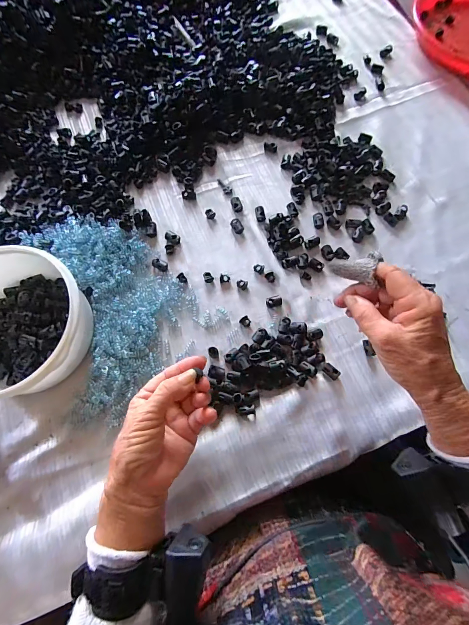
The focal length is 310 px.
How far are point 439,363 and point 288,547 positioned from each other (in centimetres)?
22.2

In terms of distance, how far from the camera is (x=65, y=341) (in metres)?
0.313

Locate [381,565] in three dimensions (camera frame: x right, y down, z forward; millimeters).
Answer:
(113, 195, 241)

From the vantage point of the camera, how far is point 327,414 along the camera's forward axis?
35.3 cm

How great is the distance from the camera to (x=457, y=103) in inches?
19.29

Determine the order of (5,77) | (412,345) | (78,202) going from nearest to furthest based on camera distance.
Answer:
(412,345), (78,202), (5,77)

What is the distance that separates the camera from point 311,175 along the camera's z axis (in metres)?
0.441

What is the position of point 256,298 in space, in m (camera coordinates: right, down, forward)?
(0.028, -0.018, 0.403)

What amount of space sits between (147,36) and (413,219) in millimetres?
504

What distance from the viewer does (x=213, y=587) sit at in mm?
293

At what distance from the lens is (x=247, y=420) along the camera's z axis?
1.156ft

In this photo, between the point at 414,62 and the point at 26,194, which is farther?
the point at 414,62

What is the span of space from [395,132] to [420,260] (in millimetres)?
213

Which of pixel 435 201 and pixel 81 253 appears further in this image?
pixel 435 201

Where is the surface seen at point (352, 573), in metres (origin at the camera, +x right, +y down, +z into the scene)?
(0.097, 0.215, 0.258)

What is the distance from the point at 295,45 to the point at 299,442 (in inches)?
23.41

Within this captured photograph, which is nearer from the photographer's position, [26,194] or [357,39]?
[26,194]

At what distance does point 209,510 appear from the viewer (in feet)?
1.085

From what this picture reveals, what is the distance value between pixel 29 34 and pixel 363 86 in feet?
1.696

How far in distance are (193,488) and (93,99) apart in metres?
0.572

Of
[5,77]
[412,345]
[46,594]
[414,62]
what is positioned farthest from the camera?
[414,62]

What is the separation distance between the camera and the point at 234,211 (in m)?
0.435

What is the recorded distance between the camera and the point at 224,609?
0.866 ft
